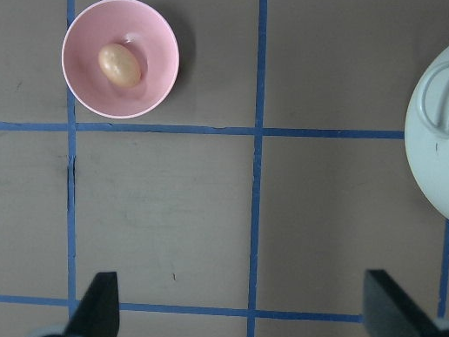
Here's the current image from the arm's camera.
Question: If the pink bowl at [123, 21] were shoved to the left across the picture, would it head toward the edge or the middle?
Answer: the edge

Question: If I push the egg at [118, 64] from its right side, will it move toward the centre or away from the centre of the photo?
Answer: away from the centre

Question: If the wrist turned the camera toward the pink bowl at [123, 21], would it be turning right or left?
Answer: left

